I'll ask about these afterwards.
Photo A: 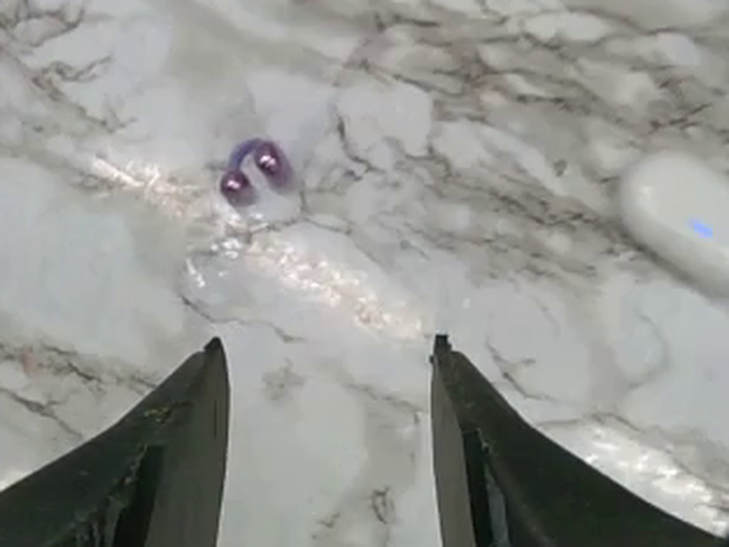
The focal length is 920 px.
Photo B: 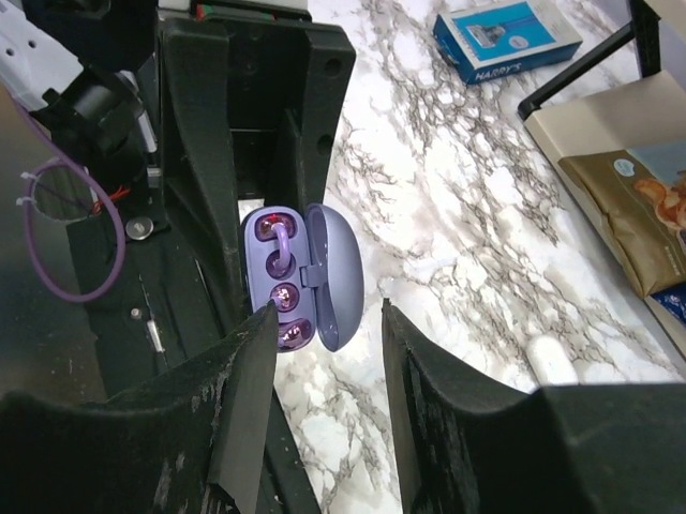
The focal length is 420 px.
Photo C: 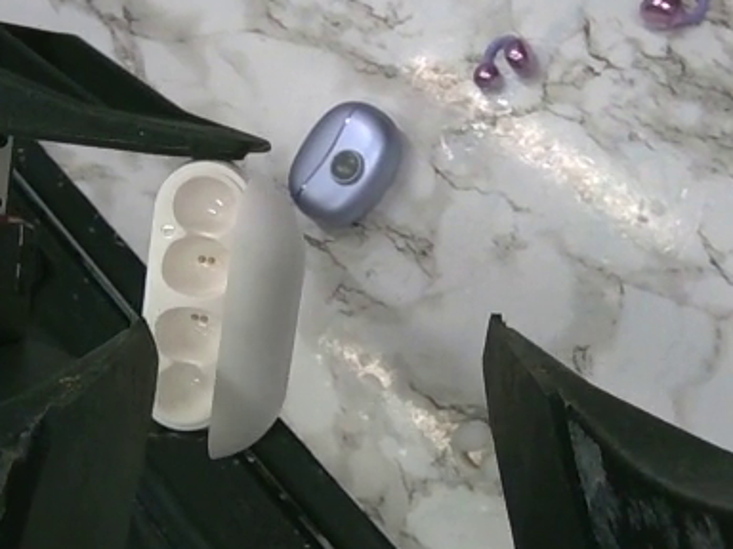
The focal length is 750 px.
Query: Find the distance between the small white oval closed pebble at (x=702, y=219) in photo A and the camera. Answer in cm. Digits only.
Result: 33.8
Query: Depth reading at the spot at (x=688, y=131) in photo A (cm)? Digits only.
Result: 37.0
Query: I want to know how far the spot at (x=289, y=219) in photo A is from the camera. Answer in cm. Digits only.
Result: 37.7
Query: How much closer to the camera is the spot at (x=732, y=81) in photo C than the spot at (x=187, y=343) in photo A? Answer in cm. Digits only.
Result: 4.8
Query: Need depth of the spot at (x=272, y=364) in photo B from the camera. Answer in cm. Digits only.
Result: 13.5
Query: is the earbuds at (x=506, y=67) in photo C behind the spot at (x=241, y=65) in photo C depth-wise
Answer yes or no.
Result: No
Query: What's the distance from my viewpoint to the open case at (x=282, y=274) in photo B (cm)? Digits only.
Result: 17.6
